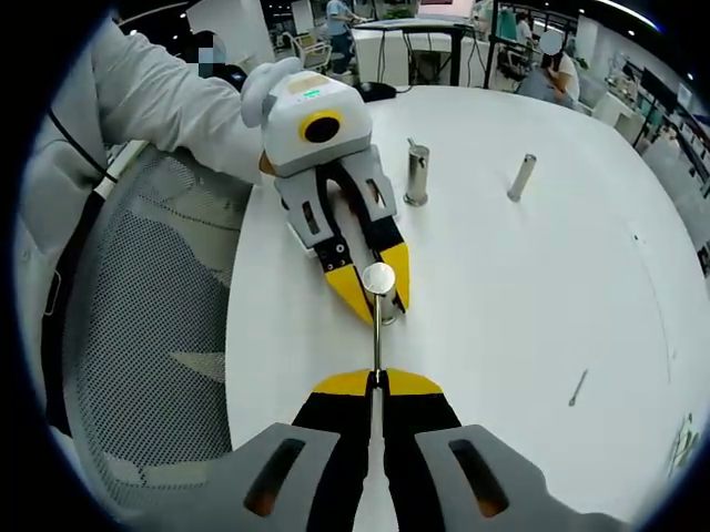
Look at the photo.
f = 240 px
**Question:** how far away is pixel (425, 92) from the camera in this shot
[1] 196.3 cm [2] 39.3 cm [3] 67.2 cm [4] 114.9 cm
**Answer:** [2]

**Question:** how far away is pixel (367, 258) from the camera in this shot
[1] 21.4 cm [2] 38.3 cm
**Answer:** [1]

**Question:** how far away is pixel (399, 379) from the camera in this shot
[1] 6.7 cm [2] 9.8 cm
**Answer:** [2]

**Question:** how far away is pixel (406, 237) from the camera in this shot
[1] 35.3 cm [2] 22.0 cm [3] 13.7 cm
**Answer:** [2]

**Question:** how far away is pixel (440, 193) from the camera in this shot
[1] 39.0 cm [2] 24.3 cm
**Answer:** [2]

